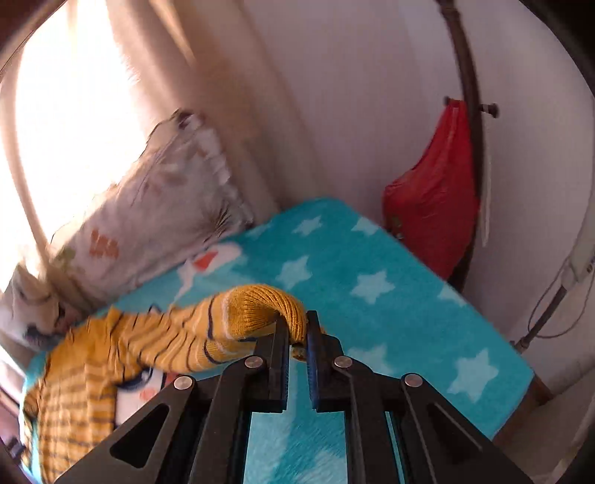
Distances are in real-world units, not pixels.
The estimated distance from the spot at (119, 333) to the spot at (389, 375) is 43 cm.
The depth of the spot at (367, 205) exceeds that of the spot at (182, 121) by 23 cm.
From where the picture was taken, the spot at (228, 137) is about 36 cm away.
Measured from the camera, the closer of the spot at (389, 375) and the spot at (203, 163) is the spot at (389, 375).
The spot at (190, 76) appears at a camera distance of 28 cm.
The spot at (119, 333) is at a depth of 30 cm.
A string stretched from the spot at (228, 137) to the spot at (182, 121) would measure 9 cm.
